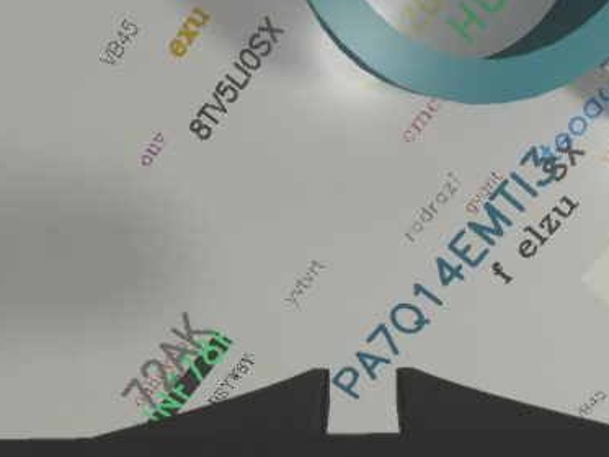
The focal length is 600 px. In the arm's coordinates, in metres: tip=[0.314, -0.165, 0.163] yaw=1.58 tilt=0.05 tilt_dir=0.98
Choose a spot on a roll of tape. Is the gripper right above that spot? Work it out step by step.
Roll of tape: pixel (586, 8)
Going straight down, the gripper lands at: (352, 268)
Offset right in the picture ≈ 0.059 m
Offset up in the picture ≈ 0.079 m
Picture right, in the arm's axes = (cos(yaw), sin(yaw)) = (cos(1.58), sin(1.58)) = (-0.009, 1.000)
Picture up, in the arm's axes = (-sin(yaw), cos(yaw)) = (-1.000, -0.009)
Move = offset right * picture right + offset up * picture up = 0.059 * (-0.009, 1.000) + 0.079 * (-1.000, -0.009) = (-0.080, 0.058) m
New position = tip + move = (0.314, -0.165) + (-0.080, 0.058) = (0.234, -0.107) m
Length of the move = sqrt((-0.080)^2 + 0.058^2) = 0.099 m
Lined up (within 0.02 m)? 0.099 >= 0.02, so no
